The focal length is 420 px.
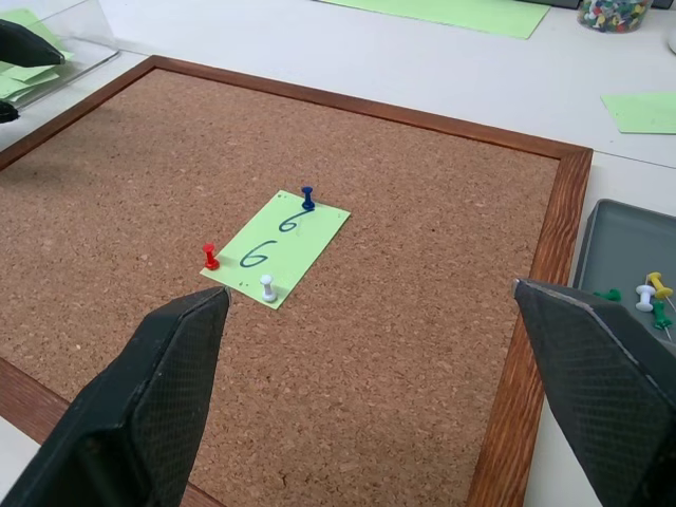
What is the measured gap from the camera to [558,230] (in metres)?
0.229

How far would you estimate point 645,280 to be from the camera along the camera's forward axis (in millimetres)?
214

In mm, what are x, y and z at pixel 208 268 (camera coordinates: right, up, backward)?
(-68, -8, -230)

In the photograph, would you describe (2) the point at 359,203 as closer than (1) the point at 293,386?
No

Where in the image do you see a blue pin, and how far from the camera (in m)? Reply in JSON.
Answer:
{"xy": [307, 196], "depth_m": 0.250}

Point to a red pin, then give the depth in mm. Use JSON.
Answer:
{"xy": [210, 256], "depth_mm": 225}

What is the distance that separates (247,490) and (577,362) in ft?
0.437

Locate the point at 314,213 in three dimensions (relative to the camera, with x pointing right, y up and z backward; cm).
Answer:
(-1.1, 2.4, -25.2)

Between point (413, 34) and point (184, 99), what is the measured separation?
0.806 feet

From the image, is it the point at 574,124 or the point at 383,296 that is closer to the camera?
the point at 383,296

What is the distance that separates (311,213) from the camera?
0.252m

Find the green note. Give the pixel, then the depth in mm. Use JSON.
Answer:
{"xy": [277, 244], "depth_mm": 238}

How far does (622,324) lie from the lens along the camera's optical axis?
0.070m

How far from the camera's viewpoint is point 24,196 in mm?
280

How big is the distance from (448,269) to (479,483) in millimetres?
101

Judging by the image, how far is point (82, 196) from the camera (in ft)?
0.907

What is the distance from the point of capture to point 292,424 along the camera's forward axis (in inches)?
6.85

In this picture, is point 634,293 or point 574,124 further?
point 574,124

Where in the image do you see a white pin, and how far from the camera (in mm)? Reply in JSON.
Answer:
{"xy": [266, 287], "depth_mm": 210}

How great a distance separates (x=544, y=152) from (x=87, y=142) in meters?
0.333

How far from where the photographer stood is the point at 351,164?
28.1 cm
